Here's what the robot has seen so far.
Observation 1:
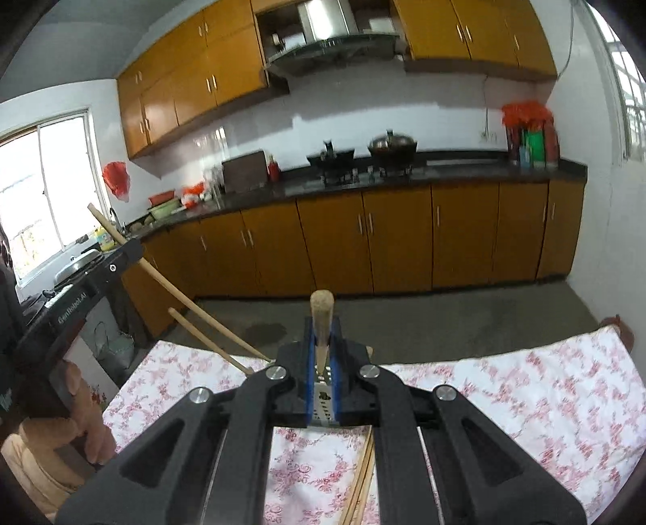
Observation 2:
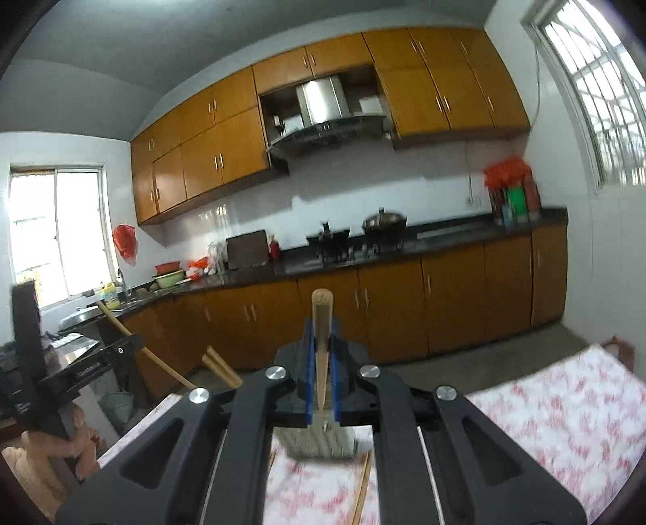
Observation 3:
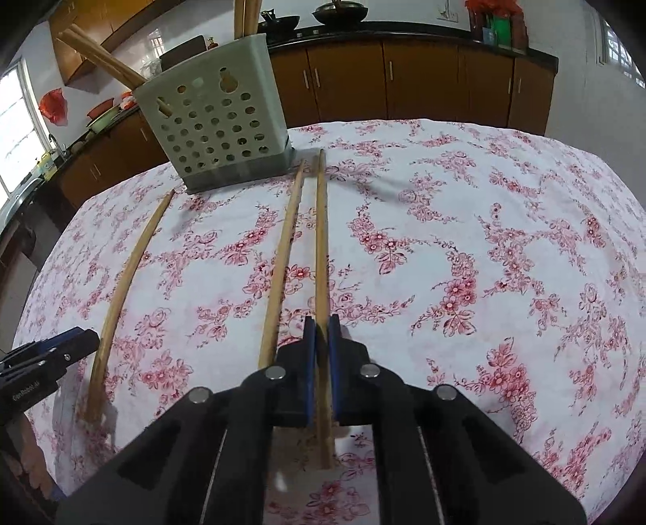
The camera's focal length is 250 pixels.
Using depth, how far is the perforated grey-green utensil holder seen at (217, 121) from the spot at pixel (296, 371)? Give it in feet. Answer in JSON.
{"result_ft": 0.7}
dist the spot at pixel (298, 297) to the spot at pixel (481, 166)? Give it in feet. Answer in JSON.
{"result_ft": 0.7}
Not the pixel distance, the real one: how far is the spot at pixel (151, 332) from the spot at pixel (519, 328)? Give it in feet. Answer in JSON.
{"result_ft": 0.8}
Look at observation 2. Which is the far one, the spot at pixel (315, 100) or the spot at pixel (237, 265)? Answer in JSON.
{"result": "spot at pixel (237, 265)"}
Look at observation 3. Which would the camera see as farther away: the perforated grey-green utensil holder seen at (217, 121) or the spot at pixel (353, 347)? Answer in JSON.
{"result": "perforated grey-green utensil holder seen at (217, 121)"}
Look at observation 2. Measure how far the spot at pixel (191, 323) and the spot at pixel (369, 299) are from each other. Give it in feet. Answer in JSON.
{"result_ft": 4.6}
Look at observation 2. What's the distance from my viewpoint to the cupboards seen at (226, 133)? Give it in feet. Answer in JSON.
{"result_ft": 5.3}
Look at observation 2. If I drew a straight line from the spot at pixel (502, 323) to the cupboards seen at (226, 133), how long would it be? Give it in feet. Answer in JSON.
{"result_ft": 7.8}
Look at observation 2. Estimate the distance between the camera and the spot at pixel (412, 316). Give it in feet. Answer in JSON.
{"result_ft": 4.6}
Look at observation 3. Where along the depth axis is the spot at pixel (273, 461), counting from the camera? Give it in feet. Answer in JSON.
{"result_ft": 0.3}
